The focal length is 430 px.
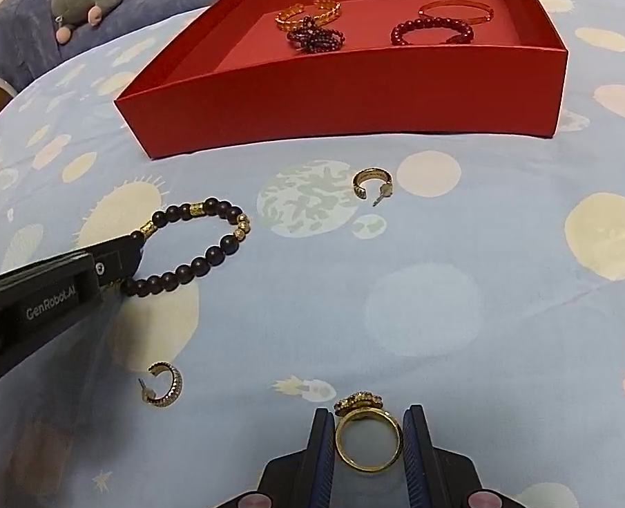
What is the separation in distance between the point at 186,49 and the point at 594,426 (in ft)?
1.09

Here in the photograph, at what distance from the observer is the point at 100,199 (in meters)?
0.26

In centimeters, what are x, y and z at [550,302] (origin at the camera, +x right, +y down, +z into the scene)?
(8.4, 1.5, 13.5)

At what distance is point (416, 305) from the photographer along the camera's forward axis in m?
0.15

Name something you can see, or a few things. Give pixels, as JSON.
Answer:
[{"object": "gold ring", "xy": [369, 441]}]

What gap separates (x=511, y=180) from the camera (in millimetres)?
176

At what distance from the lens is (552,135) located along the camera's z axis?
0.606ft

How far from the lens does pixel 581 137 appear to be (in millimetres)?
183

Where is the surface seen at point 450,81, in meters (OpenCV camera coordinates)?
(0.060, -0.081, 0.180)

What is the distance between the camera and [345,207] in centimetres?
18.8

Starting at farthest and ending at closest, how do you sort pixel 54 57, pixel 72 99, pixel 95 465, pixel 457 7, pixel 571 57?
pixel 54 57, pixel 72 99, pixel 457 7, pixel 571 57, pixel 95 465

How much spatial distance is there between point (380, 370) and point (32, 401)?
17.0cm

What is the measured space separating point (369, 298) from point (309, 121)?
0.11 metres

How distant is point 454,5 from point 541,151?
0.22 meters

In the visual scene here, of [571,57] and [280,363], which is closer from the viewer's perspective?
[280,363]

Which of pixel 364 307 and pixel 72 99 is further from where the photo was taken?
pixel 72 99

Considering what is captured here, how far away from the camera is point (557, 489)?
0.10 meters

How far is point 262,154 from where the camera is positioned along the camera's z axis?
0.753 ft
